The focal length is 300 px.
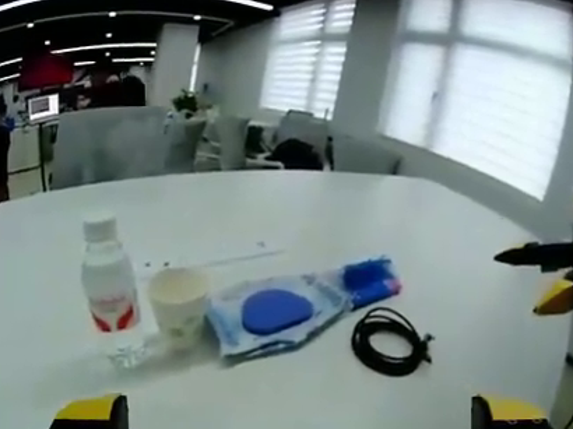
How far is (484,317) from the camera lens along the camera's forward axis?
0.45m

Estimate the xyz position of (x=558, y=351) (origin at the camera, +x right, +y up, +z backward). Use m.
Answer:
(0.537, -0.248, -0.352)

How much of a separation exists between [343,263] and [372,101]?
2.91 m

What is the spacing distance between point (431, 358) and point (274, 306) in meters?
0.24

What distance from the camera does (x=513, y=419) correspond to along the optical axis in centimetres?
5.7

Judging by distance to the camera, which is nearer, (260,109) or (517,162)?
(517,162)

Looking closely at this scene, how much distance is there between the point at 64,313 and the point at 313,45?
437.5 centimetres

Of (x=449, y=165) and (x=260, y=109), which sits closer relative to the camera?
(x=449, y=165)

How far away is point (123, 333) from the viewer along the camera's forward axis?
26.0cm

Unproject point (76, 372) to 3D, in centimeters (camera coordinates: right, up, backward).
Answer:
(-26.2, -17.4, -25.4)

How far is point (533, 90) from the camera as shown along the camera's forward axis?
1568 mm

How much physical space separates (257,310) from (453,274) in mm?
467

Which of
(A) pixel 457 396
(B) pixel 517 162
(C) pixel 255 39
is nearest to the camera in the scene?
(A) pixel 457 396

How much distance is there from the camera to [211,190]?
0.89m

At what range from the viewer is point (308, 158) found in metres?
2.46

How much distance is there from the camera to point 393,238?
734 millimetres

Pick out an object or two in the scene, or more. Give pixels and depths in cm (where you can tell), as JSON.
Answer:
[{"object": "paper cup", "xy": [180, 305], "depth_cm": 29.3}, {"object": "clear water bottle", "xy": [109, 288]}, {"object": "small blue packet", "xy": [371, 278], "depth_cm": 49.1}, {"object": "blue disc", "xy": [276, 312], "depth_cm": 40.1}, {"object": "coiled black cable", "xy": [390, 340]}]

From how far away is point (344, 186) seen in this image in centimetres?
111.9
